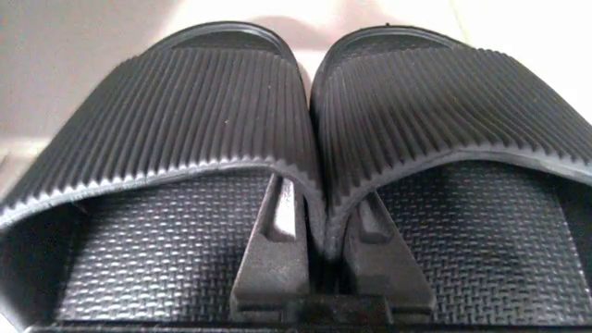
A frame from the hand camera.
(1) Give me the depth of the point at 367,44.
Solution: 16.3 centimetres.
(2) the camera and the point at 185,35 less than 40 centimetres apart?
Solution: Yes.
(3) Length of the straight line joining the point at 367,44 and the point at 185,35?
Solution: 9.8 centimetres.
